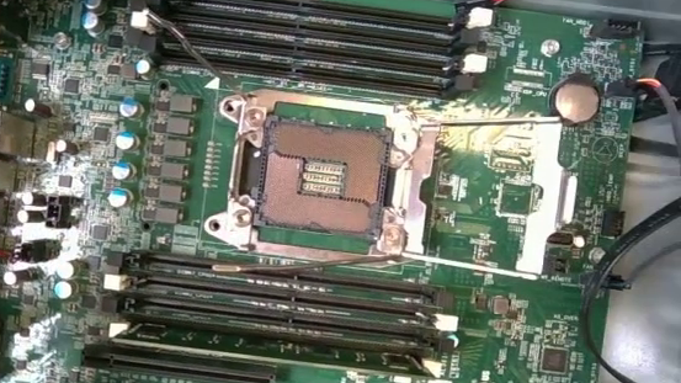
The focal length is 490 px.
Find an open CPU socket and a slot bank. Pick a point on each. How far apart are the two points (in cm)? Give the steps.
Open CPU socket: at (317, 173), depth ≈ 22.8 cm
Slot bank: at (275, 288), depth ≈ 22.8 cm
Gap across the image ≈ 5.8 cm
Depth gap = 22.8 - 22.8 = 0.0 cm
Total distance = sqrt(gap across the image^2 + depth gap^2) = sqrt(5.8^2 + 0.0^2) = 5.8 cm
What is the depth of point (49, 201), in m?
0.219
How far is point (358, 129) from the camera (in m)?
0.226
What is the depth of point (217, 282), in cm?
22.8
